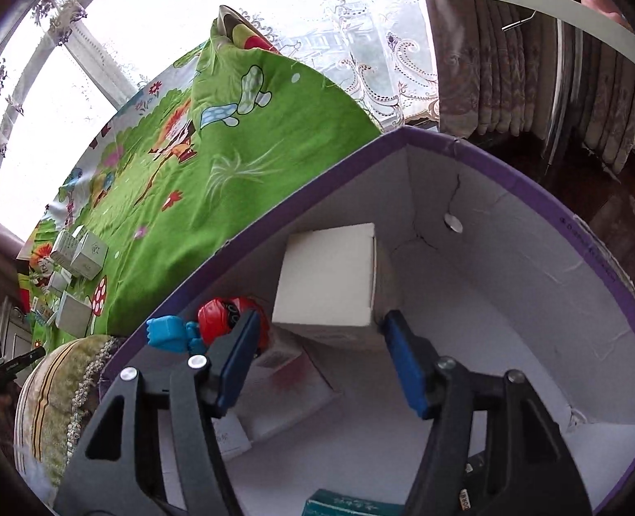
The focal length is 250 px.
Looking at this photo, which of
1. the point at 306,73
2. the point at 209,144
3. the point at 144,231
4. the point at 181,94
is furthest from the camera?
the point at 181,94

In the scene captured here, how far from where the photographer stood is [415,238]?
0.695 ft

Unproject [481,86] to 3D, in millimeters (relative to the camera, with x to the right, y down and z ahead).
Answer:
(519, -539, 532)

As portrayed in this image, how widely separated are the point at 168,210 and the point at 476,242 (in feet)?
0.810

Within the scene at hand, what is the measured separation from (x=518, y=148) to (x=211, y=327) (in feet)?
3.647

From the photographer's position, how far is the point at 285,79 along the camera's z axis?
0.574ft

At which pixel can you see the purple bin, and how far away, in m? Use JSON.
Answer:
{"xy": [524, 279], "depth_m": 0.113}

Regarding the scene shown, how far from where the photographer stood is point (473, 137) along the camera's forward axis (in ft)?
2.339

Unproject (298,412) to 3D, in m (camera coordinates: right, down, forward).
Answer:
(-0.014, 0.109, 0.153)

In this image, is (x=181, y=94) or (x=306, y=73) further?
(x=181, y=94)

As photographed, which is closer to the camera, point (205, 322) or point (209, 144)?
point (205, 322)

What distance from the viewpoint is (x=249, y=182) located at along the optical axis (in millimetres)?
160

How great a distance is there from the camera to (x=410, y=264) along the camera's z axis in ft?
0.669

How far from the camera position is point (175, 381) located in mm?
63

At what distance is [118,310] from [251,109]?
223mm

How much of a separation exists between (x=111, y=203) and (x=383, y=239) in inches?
19.15

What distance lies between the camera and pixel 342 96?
15.0 cm

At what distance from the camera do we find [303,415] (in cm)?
16.0
